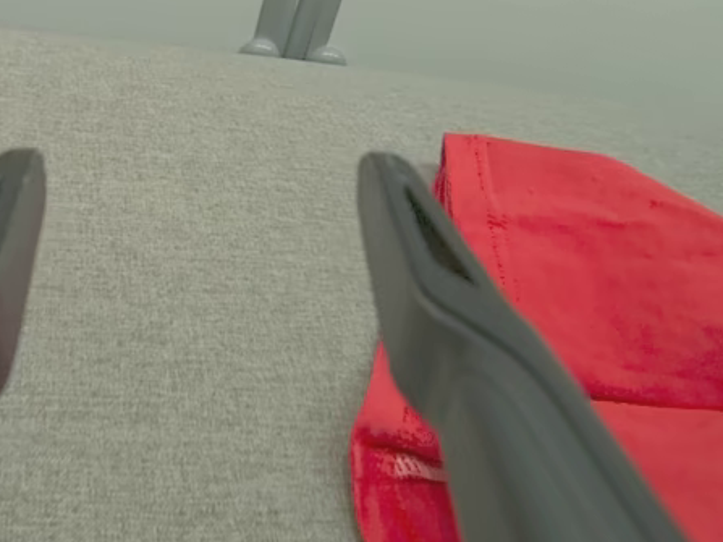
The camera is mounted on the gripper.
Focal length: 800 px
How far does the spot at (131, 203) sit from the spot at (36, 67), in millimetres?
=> 114 millimetres
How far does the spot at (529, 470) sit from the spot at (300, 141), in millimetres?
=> 288 millimetres
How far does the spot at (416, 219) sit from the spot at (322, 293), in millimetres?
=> 182 millimetres
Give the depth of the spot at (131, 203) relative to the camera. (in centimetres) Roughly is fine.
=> 28 centimetres
